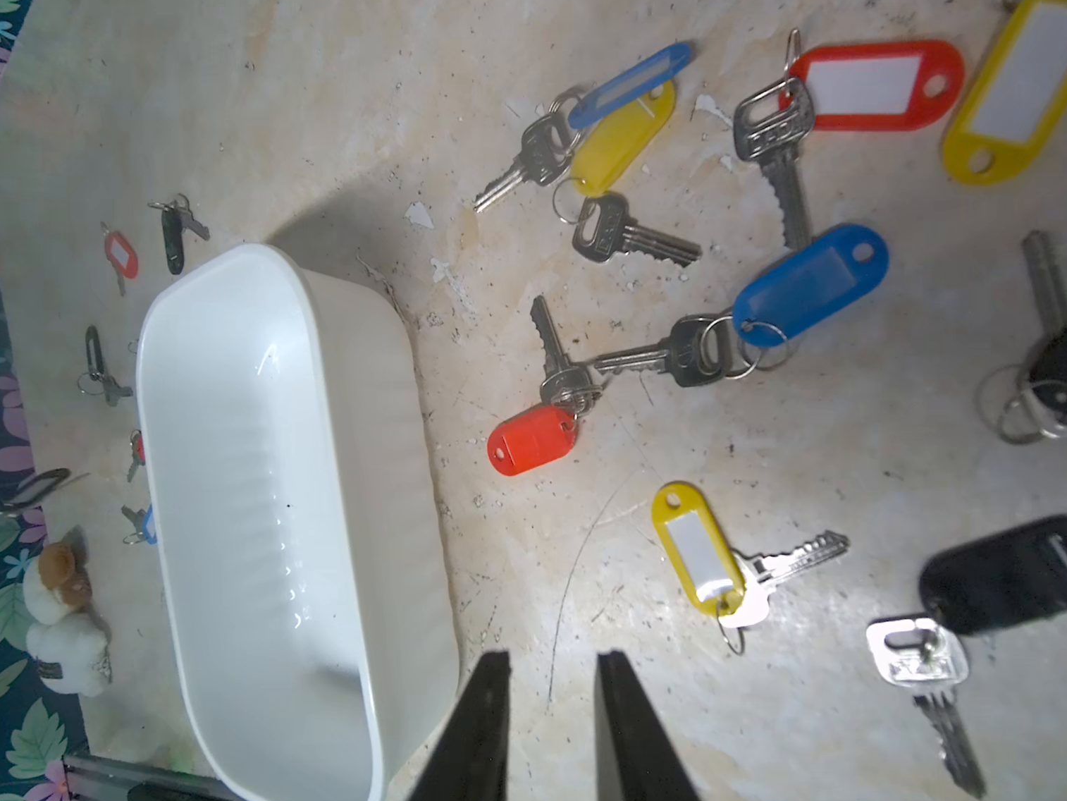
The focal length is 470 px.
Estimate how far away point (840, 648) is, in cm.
16.1
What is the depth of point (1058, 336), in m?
0.13
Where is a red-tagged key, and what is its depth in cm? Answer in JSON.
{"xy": [538, 434], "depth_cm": 20.8}
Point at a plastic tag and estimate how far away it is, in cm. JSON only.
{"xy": [1060, 29], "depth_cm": 12.5}
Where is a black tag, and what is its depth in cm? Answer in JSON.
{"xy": [1050, 567], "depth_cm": 13.3}
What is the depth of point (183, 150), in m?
0.34
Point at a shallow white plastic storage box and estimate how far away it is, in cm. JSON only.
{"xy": [289, 479], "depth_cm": 30.6}
